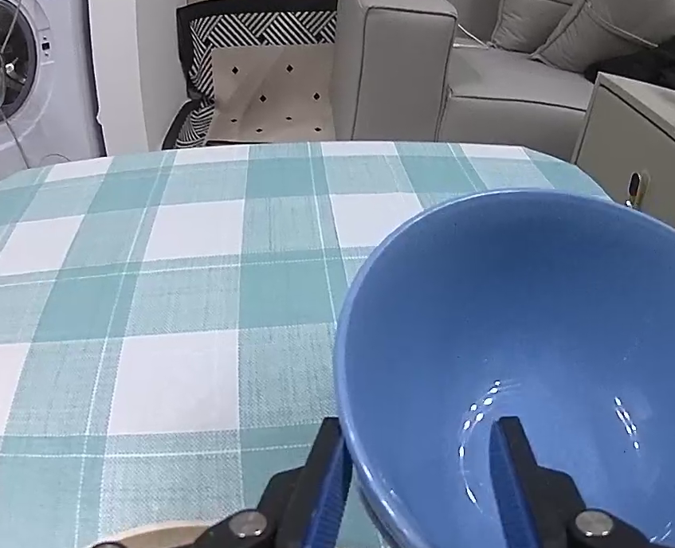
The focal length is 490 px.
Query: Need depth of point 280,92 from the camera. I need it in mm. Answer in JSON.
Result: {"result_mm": 1676}
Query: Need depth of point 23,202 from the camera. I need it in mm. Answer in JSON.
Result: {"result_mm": 418}
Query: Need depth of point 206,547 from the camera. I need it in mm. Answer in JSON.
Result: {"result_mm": 70}
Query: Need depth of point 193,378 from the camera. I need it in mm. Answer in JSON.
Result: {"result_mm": 271}
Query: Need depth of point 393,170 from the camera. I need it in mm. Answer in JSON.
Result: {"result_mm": 463}
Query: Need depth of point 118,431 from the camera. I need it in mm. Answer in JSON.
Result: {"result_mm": 241}
